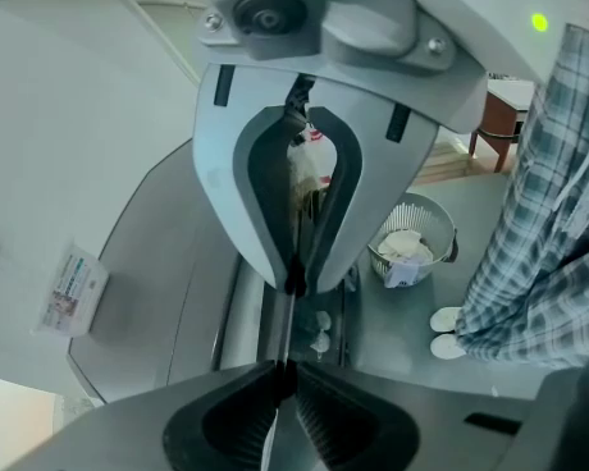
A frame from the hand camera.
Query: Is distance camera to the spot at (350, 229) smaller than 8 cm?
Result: No.
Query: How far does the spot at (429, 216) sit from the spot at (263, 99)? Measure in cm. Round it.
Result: Around 86 cm.
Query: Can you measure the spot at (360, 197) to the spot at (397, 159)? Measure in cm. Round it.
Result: Around 3 cm.
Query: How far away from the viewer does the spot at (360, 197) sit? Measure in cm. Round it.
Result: Around 10 cm.
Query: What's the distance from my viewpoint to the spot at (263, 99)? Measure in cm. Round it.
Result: Around 9 cm.
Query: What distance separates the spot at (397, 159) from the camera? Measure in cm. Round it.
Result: Around 9 cm.
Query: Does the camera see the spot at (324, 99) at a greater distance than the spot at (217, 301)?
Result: No.
